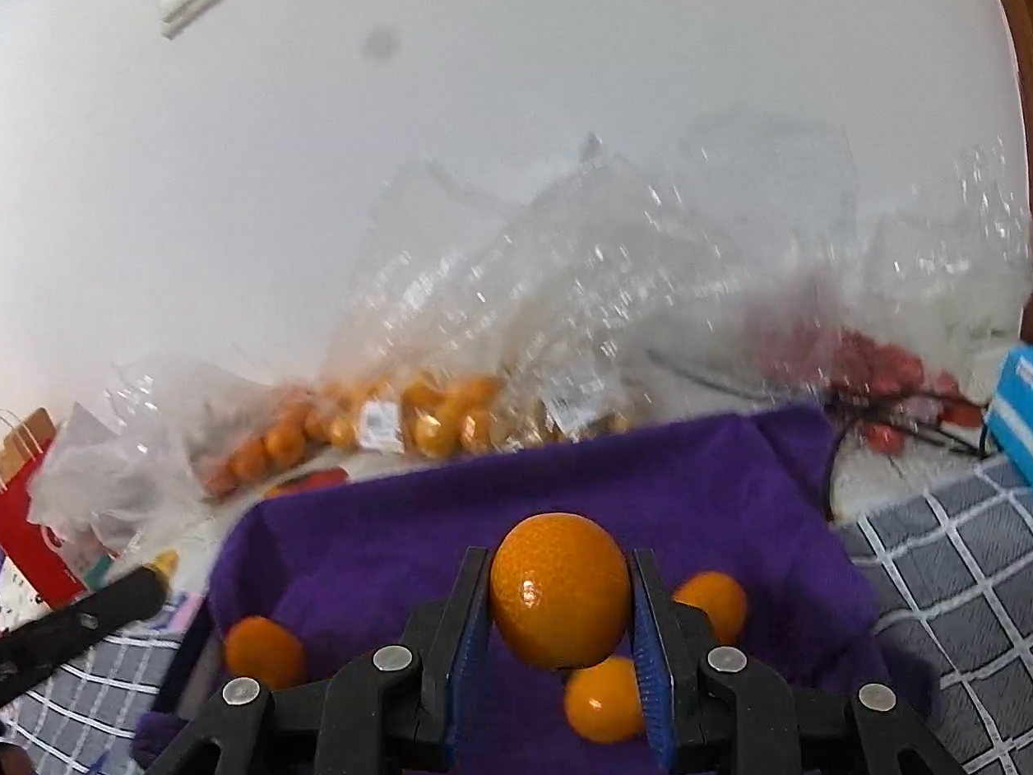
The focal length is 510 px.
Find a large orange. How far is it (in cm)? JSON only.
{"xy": [602, 703], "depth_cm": 16.0}
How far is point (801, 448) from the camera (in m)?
0.27
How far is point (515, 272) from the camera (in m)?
0.35
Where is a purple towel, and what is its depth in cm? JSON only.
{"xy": [721, 492], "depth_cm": 25.4}
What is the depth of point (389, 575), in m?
0.27
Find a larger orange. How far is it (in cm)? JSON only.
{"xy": [561, 600], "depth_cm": 9.9}
